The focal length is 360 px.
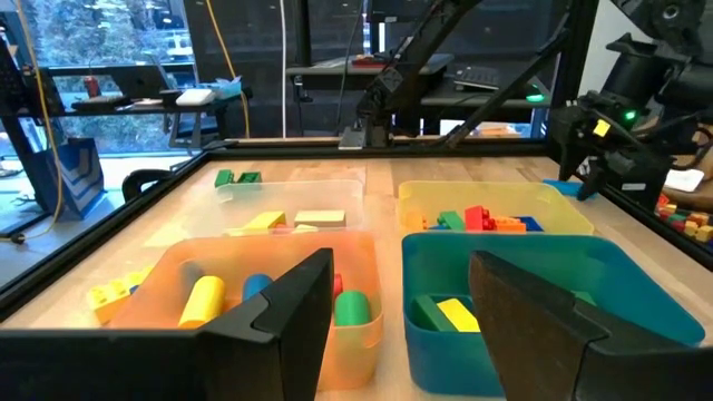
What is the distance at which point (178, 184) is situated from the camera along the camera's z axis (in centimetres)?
65.0

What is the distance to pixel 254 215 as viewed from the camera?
487mm

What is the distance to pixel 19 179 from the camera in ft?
9.64

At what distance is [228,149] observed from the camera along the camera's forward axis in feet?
2.63

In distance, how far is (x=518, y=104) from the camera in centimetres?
91.2

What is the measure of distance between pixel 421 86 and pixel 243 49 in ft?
8.24

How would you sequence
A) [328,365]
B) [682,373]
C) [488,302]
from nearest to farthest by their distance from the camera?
[682,373] → [488,302] → [328,365]

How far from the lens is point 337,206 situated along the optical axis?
491 millimetres

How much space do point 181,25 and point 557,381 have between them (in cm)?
361.1

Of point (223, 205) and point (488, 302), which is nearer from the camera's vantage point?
point (488, 302)

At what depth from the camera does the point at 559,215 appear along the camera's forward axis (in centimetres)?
41.0

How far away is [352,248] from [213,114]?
2169 millimetres

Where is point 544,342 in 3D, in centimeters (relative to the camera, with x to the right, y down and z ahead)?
(3.5, 2.6, 6.7)

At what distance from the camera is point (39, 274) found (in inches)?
15.16

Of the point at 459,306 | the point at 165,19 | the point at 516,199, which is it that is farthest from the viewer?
the point at 165,19

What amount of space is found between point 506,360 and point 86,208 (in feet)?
10.28

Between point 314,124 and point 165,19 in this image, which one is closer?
point 314,124

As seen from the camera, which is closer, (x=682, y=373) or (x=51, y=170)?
(x=682, y=373)

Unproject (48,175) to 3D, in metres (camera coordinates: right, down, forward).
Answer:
(-1.996, -0.186, 2.286)

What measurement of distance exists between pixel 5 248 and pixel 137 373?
2.94 metres

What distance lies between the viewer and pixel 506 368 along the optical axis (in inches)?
3.25

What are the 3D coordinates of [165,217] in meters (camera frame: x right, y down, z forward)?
(-0.288, 0.020, 0.531)

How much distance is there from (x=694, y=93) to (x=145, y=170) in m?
0.80
